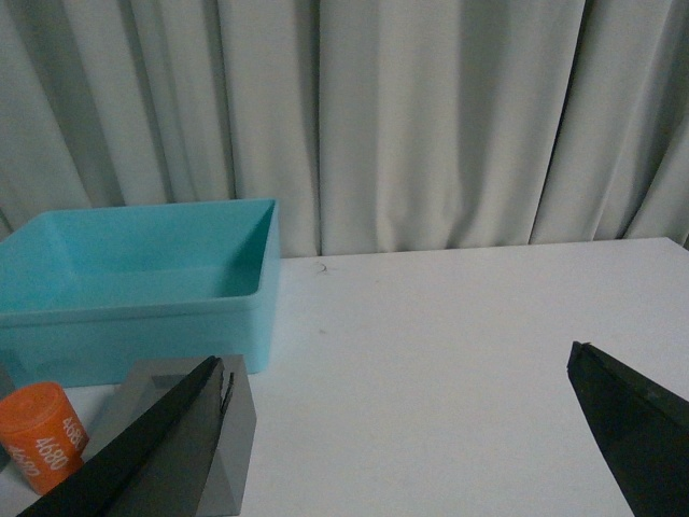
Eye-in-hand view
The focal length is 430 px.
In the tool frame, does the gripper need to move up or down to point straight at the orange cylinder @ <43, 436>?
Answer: Down
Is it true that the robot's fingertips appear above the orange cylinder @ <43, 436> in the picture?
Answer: Yes
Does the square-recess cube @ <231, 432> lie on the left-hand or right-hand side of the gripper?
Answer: Left
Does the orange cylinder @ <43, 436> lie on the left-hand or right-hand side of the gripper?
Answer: Left
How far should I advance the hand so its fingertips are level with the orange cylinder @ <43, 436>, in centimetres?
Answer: 12.5 centimetres
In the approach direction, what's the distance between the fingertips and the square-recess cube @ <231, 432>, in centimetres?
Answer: 14.2 centimetres
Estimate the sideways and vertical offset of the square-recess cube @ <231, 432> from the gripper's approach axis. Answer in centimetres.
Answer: Left 9.5 centimetres; down 20.6 centimetres
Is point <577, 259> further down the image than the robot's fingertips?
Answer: No
